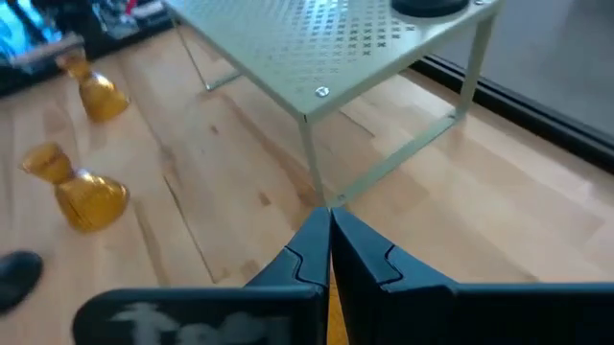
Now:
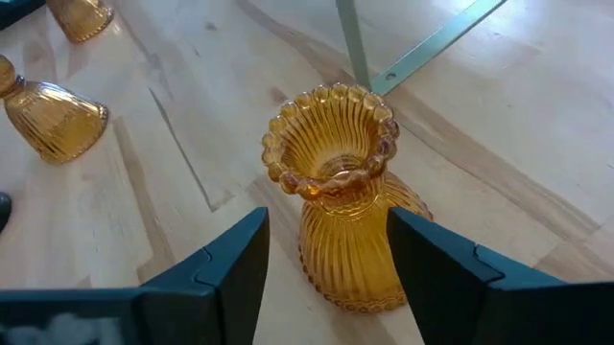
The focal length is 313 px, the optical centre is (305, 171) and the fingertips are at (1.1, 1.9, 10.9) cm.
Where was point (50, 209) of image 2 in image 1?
[78, 272]
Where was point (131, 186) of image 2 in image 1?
[149, 257]
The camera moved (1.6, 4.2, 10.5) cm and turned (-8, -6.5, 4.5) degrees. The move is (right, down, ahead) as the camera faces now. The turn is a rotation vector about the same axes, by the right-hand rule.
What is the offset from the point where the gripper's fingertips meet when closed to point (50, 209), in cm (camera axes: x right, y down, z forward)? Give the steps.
Same point in image 1: (78, 272)
Lens distortion: small
With the camera's turn undone = (78, 272) rotated by (8, 6.5, -4.5) degrees = (141, 235)
Disparity in x = 141 - 50 = 91 px
Pixels from centre = 141 - 305 = -164 px
Depth = (focal length · move right - pixels from centre · move ahead) / disparity = (313 · 1.6 - (-164) · 10.5) / 91 = (500.8 - (-1722)) / 91 = 2222.8 / 91 = 24.4 cm
Right of the camera ≈ -20.2 cm
Down from the camera ≈ 3.0 cm
Offset = (right, down, depth) - fingertips = (-20.2, 3.0, 24.4) - (1.1, 1.9, 10.9) = (-21.3, 1.1, 13.5) cm
Would the fingertips close on that exact spot? no
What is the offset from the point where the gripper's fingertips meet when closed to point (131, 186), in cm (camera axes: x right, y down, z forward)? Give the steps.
Same point in image 1: (149, 257)
Lens distortion: small
With the camera's turn undone = (149, 257) rotated by (8, 6.5, -4.5) degrees = (200, 218)
Disparity in x = 200 - 131 = 69 px
Pixels from centre = 200 - 305 = -105 px
Depth = (focal length · move right - pixels from centre · move ahead) / disparity = (313 · 1.6 - (-105) · 10.5) / 69 = (500.8 - (-1102.5)) / 69 = 1603.3 / 69 = 23.2 cm
Right of the camera = (x - centre x) · depth / focal length = (131 - 305) · 23.2 / 313 = -12.9 cm
Down from the camera = (y - centre y) · depth / focal length = (186 - 171) · 23.2 / 313 = 1.1 cm
Offset = (right, down, depth) - fingertips = (-12.9, 1.1, 23.2) - (1.1, 1.9, 10.9) = (-14.0, -0.8, 12.3) cm
Would the fingertips close on that exact spot? no
